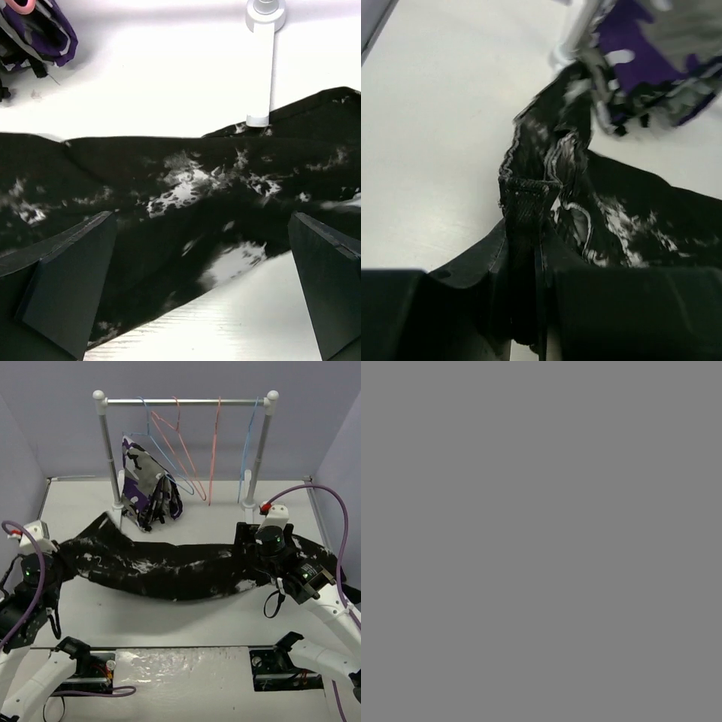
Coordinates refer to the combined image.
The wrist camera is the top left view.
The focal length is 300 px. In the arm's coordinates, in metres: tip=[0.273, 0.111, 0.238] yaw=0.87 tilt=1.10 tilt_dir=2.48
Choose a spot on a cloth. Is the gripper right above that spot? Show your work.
Cloth: pixel (188, 186)
Going straight down, the gripper lands at: (216, 238)
Offset right in the picture ≈ -0.034 m
Offset up in the picture ≈ 0.065 m
Picture right, in the arm's axes = (cos(yaw), sin(yaw)) = (cos(0.87), sin(0.87)) = (0.645, 0.764)
Picture up, in the arm's axes = (-sin(yaw), cos(yaw)) = (-0.764, 0.645)
Move = offset right × picture right + offset up × picture up = -0.034 × (0.645, 0.764) + 0.065 × (-0.764, 0.645) = (-0.072, 0.016) m
Target = tip + move = (0.273, 0.111) + (-0.072, 0.016) = (0.201, 0.127) m
Distance to move = √((-0.072)² + 0.016²) = 0.074 m
Lined up (within 0.02 m)? 0.074 ≥ 0.02, so no
